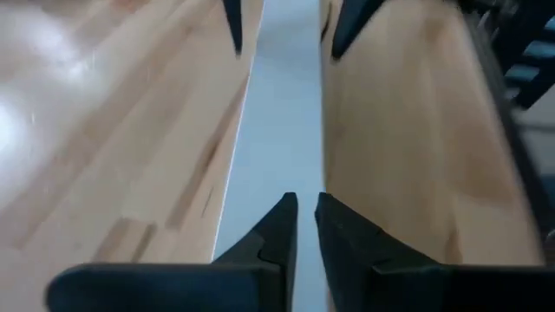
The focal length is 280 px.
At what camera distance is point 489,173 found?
214mm

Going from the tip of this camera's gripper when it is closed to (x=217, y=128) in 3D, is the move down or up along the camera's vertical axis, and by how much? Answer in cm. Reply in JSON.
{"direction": "up", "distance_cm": 4.3}

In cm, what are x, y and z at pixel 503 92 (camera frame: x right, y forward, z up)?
(22.1, 27.4, 6.5)

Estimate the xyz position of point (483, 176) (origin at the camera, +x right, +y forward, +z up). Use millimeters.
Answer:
(156, 212, -14)

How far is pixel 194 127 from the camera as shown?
0.745ft

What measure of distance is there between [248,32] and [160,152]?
0.584 feet

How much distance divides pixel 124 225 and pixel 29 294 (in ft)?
0.18

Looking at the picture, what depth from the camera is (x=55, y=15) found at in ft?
1.03

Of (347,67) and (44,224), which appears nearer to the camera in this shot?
(44,224)

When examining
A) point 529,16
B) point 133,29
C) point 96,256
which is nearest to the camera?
point 96,256

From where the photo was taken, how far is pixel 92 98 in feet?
0.79

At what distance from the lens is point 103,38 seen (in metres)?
0.29

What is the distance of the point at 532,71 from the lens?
0.48 metres

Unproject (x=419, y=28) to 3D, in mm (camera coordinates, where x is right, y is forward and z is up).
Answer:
(169, 337, 157)

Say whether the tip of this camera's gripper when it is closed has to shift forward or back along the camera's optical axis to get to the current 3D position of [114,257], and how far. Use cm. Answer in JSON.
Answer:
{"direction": "forward", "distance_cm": 5.5}

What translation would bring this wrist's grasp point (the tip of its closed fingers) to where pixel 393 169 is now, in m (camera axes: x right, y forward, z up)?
(0.076, 0.103, 0.011)

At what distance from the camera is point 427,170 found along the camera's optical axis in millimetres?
214

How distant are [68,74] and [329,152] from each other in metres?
0.25

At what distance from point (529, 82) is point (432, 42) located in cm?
33.1

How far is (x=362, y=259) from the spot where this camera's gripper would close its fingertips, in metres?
0.05

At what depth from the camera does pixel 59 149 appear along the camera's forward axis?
20.8cm

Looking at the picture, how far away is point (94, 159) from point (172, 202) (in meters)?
0.07

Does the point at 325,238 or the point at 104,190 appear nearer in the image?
the point at 325,238

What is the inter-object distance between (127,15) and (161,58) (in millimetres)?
100

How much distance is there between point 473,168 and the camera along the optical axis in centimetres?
21.7

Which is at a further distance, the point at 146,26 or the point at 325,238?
the point at 146,26

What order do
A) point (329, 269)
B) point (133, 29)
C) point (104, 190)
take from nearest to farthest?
point (329, 269) → point (104, 190) → point (133, 29)
